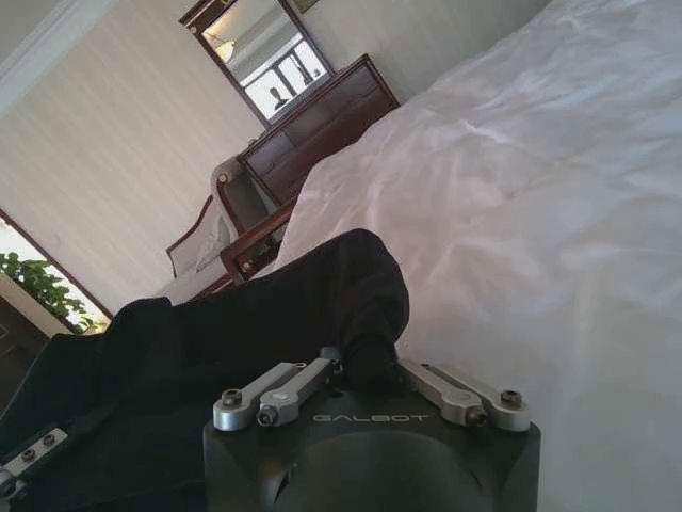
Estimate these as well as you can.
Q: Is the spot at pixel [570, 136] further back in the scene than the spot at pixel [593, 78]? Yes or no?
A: no
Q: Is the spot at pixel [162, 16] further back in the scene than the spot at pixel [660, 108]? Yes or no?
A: yes
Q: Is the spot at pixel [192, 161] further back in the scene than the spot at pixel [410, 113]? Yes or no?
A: yes
